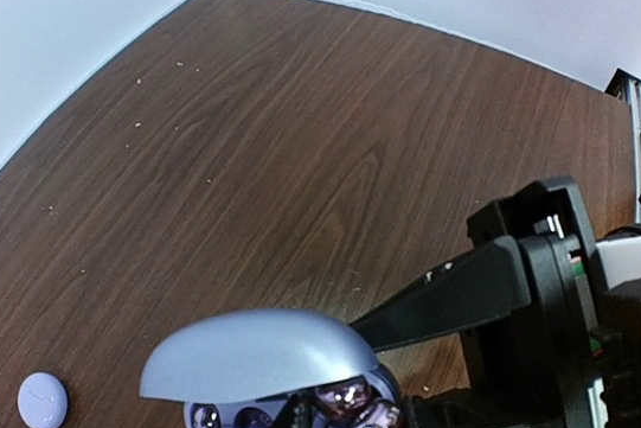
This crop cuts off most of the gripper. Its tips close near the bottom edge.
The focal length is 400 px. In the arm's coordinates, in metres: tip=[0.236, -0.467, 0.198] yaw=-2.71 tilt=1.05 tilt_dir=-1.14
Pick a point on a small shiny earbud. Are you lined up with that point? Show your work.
Small shiny earbud: pixel (340, 401)
Going straight down, the gripper lands at: (357, 413)
Offset right in the picture ≈ -0.004 m
Offset up in the picture ≈ 0.001 m
Picture right, in the arm's axes = (cos(yaw), sin(yaw)) = (cos(-2.71), sin(-2.71)) = (-0.908, -0.418)
Picture up, in the arm's axes = (-sin(yaw), cos(yaw)) = (0.418, -0.908)
Move = offset right × picture right + offset up × picture up = -0.004 × (-0.908, -0.418) + 0.001 × (0.418, -0.908) = (0.004, 0.001) m
Target = tip + move = (0.236, -0.467) + (0.004, 0.001) = (0.240, -0.466) m
Length of the move = √(0.004² + 0.001²) = 0.004 m
Lined up (within 0.02 m)? 0.004 < 0.02, so yes
